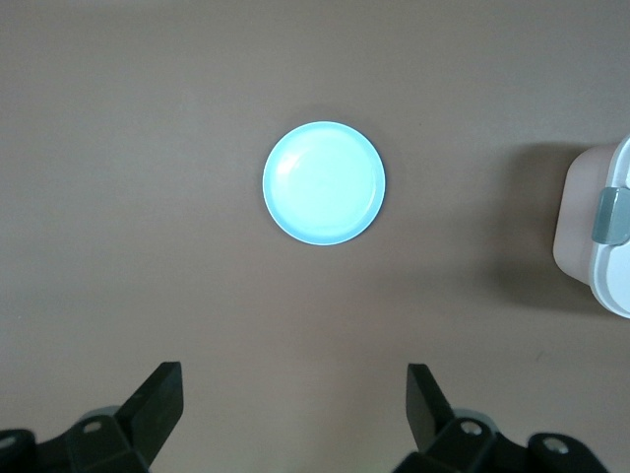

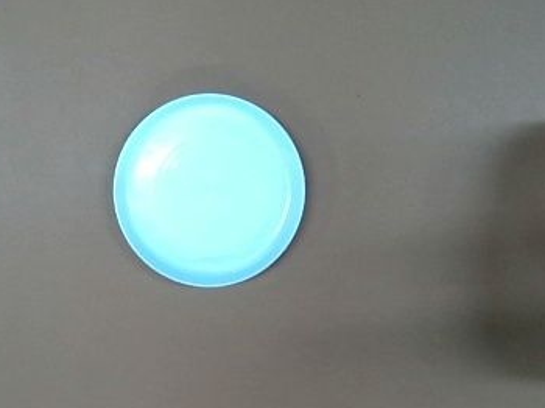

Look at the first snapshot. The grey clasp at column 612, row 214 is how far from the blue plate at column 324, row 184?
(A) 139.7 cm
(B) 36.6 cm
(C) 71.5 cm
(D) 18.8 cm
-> B
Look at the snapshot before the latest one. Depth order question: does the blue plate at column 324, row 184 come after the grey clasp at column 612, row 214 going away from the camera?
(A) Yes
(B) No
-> A
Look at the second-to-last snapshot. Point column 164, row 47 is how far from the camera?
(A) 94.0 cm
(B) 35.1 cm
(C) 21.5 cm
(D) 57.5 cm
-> D
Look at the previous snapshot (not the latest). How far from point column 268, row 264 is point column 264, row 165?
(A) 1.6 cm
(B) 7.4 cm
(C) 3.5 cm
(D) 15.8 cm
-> D
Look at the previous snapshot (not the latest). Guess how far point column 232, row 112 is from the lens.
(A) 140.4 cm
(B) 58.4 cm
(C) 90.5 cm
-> B
